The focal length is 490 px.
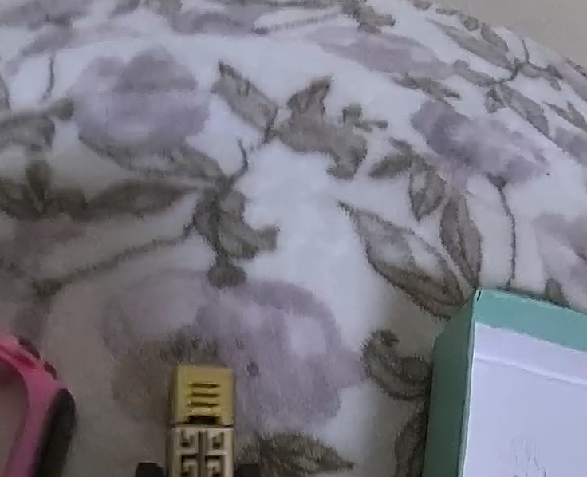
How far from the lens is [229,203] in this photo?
6.94 inches

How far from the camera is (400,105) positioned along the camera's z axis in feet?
0.738

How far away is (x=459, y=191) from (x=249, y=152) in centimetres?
8.7

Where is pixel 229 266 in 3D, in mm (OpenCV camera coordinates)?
(-21, 9, 161)

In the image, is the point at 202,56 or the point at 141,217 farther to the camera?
the point at 202,56

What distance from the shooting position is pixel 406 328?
0.156 meters

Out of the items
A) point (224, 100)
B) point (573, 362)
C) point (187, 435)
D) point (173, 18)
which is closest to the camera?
point (187, 435)

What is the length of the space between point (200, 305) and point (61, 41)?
0.190m

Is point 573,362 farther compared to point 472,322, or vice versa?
point 573,362

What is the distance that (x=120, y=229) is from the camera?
0.164 metres

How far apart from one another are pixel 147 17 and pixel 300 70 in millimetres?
101

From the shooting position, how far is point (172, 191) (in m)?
0.177

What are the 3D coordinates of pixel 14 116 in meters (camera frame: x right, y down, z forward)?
(-0.122, -0.063, 0.195)

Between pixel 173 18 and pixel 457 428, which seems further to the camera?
pixel 173 18

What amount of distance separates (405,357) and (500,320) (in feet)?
0.108

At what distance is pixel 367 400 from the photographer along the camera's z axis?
0.458 ft

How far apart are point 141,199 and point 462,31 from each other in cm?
24.2

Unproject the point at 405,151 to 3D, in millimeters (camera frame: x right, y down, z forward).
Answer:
(48, -38, 205)

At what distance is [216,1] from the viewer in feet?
0.903

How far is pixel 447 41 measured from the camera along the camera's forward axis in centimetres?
27.8

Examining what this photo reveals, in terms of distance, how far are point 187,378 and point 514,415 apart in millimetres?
104

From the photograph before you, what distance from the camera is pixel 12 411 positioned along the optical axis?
0.120m

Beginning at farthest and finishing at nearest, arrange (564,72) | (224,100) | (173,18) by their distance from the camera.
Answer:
(564,72) > (173,18) > (224,100)
